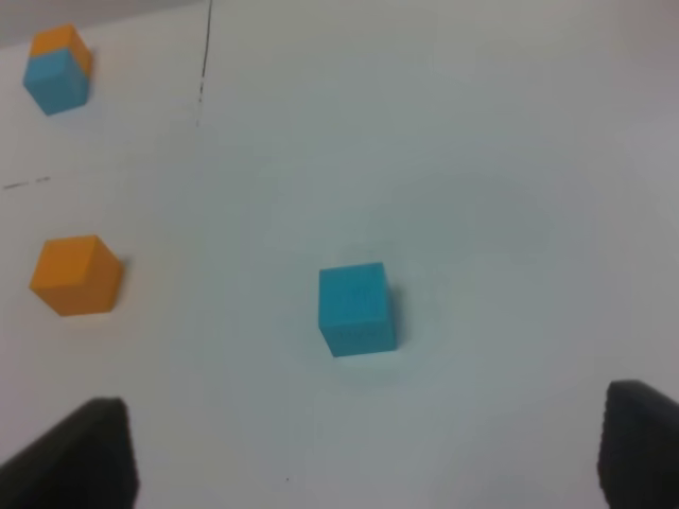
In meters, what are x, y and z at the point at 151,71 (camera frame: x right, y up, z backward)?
(-0.180, 0.174, -0.616)

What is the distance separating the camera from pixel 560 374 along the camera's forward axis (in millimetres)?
369

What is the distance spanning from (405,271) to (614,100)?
212 millimetres

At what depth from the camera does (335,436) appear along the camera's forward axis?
37.4 cm

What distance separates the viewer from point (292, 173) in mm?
506

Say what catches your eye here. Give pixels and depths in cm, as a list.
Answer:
- loose cyan cube (358, 308): 37.2 cm

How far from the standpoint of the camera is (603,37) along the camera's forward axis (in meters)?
0.53

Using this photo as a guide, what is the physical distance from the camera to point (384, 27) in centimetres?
59.1

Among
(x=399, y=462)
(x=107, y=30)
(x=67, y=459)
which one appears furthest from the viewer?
(x=107, y=30)

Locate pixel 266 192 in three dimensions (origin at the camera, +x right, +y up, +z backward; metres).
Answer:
(-0.058, 0.049, -0.499)

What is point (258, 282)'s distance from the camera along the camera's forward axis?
1.473 ft

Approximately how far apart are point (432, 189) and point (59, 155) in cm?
32.4

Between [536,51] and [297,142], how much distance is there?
209mm

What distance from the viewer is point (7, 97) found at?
2.053ft

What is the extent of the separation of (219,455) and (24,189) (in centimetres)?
30.4

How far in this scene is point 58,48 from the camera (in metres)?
0.60

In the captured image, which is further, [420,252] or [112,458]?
[420,252]

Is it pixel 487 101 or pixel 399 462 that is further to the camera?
pixel 487 101
